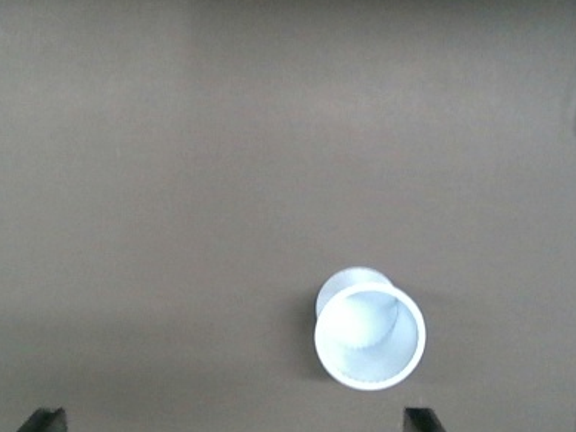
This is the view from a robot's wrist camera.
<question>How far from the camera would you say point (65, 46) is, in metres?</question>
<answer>about 0.544 m</answer>
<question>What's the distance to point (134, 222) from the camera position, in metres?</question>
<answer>about 0.561 m</answer>
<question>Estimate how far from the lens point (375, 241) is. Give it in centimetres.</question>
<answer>about 56.6 cm</answer>
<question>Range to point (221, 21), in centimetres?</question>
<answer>about 54.4 cm</answer>
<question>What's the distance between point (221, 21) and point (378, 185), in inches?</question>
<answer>about 8.5 in</answer>
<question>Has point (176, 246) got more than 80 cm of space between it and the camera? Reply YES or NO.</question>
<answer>NO</answer>
